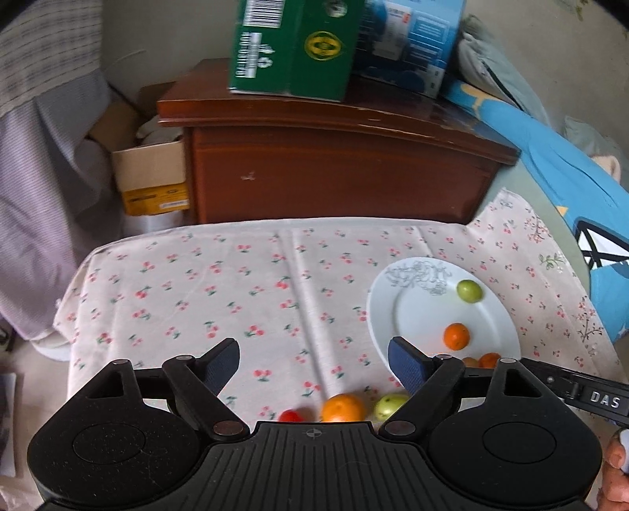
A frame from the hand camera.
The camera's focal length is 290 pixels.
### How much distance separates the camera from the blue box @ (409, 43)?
39.5 cm

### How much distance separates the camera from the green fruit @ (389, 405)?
22.2 cm

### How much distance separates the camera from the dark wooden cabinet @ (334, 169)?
33.9 cm

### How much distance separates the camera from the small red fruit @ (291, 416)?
21.1 cm

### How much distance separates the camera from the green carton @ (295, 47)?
21.3 cm

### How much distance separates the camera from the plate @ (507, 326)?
31.1 cm

